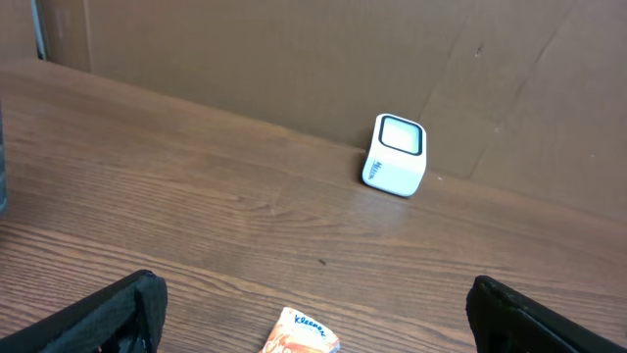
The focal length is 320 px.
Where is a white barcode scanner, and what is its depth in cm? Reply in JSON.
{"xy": [395, 167], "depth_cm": 48.4}
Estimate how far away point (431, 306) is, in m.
0.328
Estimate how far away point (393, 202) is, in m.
0.489
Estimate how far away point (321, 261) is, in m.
0.343
